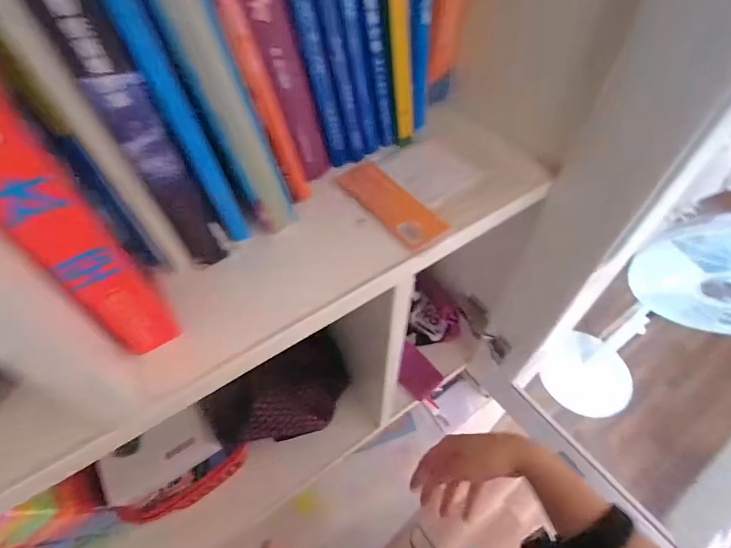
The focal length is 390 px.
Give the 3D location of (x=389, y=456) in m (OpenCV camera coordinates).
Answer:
(0.041, 0.308, 0.657)

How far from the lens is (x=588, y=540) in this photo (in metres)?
0.355

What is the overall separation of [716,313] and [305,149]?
1376 mm

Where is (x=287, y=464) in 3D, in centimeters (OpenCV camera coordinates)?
(-13.4, 32.6, 66.5)

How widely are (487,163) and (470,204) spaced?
5.8cm

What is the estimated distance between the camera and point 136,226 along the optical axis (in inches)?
9.53

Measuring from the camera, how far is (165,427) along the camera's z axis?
0.429m

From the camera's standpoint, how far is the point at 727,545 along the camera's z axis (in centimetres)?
115.1

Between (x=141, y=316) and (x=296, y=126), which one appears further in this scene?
(x=296, y=126)

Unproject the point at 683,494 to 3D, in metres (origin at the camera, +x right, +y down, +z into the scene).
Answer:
(1.331, 0.920, 1.622)

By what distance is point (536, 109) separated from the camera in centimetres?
37.8

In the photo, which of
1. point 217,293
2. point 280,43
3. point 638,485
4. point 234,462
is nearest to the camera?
point 280,43

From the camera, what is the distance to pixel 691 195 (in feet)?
5.898

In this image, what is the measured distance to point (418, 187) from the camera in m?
0.333

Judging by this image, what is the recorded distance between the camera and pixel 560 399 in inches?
71.30

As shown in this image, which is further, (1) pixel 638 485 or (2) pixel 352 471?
(1) pixel 638 485

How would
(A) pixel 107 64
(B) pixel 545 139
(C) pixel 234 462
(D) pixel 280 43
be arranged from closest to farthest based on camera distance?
(A) pixel 107 64
(D) pixel 280 43
(B) pixel 545 139
(C) pixel 234 462

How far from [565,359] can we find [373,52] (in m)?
1.806

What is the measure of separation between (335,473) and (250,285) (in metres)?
0.477

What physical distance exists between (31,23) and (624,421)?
218.1 centimetres

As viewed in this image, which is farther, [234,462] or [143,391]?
[234,462]

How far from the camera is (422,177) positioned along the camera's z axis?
1.126ft

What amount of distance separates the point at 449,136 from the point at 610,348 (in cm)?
166.5
